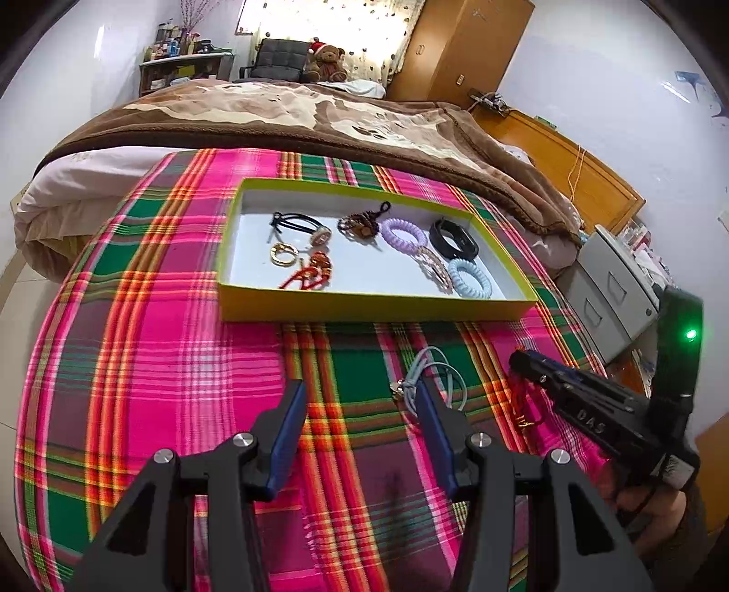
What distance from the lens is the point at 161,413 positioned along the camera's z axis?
11.9cm

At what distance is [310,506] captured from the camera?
0.379ft

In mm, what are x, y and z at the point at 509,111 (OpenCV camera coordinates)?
(1016, -1377, 1336)

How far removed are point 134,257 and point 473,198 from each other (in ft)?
1.66

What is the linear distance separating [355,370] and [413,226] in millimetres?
192

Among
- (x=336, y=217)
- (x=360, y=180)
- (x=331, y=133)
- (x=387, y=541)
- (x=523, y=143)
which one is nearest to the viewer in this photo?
(x=387, y=541)

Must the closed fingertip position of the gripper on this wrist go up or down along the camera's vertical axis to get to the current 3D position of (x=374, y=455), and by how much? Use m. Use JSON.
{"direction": "down", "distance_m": 0.045}

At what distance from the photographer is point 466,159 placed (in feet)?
3.30

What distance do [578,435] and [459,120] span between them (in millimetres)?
1737

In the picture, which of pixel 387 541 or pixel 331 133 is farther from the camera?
pixel 331 133

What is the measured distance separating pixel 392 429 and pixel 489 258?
0.24m

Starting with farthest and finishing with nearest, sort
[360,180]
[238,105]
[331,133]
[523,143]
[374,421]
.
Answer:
[523,143] → [238,105] → [331,133] → [360,180] → [374,421]

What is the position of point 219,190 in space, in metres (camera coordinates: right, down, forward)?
(-0.155, -0.136, 0.260)

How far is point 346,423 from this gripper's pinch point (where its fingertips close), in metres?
0.04

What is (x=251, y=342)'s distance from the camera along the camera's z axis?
16.5cm

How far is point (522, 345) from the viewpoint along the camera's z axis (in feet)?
0.79

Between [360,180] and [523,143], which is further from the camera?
[523,143]

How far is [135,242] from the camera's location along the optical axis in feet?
0.59

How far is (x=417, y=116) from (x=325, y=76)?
1100mm

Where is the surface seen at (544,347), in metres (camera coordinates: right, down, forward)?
(0.198, 0.036, 0.253)

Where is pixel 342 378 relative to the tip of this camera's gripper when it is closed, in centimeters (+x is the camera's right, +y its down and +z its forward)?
(-1.0, 0.5, 3.9)

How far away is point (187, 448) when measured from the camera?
11.3cm

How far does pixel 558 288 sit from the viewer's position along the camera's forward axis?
2.896ft

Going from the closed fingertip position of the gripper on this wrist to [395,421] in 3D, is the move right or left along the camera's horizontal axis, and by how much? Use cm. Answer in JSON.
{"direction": "right", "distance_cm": 2.2}

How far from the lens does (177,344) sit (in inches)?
5.78

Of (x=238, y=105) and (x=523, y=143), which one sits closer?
(x=238, y=105)

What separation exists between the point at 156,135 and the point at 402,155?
0.53 m
